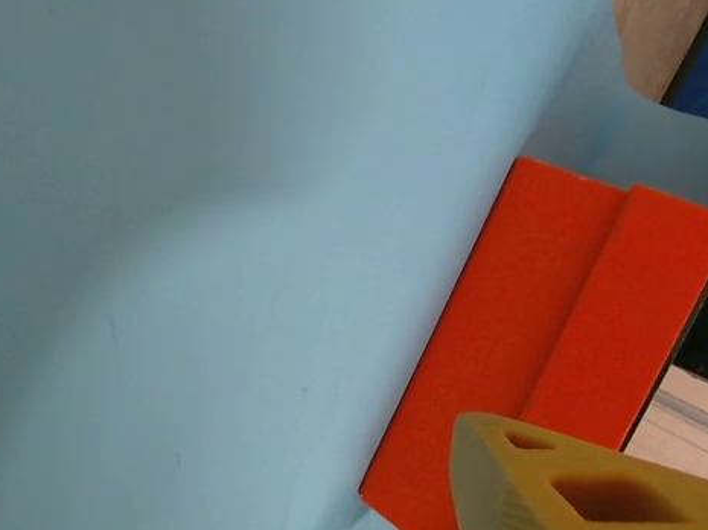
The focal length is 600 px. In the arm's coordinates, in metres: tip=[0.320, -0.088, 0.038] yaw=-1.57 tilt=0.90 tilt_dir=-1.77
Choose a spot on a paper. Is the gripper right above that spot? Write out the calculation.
Paper: pixel (250, 90)
Spot straight below the gripper: (183, 362)
Offset right in the picture: about 0.018 m
Offset up in the picture: about 0.047 m
Picture right, in the arm's axes = (cos(yaw), sin(yaw)) = (cos(-1.57), sin(-1.57)) = (0.001, -1.000)
Picture up, in the arm's axes = (-sin(yaw), cos(yaw)) = (1.000, 0.001)
Move = offset right * picture right + offset up * picture up = 0.018 * (0.001, -1.000) + 0.047 * (1.000, 0.001) = (0.047, -0.018) m
Target = tip + move = (0.320, -0.088) + (0.047, -0.018) = (0.367, -0.106) m
Length of the move = sqrt(0.047^2 + (-0.018)^2) = 0.050 m
Lined up (within 0.02 m)? 0.050 >= 0.02, so no
